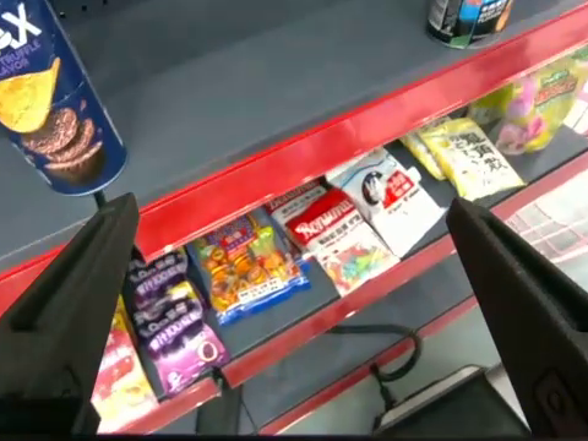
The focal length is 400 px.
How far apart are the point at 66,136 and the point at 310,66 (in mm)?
217

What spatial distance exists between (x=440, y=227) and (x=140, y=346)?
0.563 m

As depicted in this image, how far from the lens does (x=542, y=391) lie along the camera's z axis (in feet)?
0.297

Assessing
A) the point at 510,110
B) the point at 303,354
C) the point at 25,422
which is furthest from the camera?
the point at 303,354

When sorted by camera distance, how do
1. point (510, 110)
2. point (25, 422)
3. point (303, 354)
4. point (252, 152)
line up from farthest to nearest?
point (303, 354) → point (510, 110) → point (252, 152) → point (25, 422)

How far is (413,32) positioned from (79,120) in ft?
1.018

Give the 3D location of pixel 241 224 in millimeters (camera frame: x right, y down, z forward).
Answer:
(-94, 8, 720)

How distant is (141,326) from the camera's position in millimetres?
641

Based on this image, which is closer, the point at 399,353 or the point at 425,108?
the point at 425,108

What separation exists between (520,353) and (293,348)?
604 mm

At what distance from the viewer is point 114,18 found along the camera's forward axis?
441 millimetres

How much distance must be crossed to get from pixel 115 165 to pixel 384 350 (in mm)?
911

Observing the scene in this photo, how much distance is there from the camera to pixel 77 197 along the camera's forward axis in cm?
28.7

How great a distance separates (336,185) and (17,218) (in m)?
0.555

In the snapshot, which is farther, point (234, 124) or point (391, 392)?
point (391, 392)

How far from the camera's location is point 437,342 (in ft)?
3.686

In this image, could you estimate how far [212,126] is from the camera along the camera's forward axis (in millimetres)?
327

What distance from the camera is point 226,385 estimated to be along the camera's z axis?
0.631 metres

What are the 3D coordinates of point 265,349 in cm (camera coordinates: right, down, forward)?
(-4.6, 20.7, 63.9)

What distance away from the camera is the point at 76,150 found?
0.258m

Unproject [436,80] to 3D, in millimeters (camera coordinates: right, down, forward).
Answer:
(122, -120, 355)

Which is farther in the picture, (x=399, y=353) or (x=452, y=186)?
(x=399, y=353)

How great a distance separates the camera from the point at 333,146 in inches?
13.15
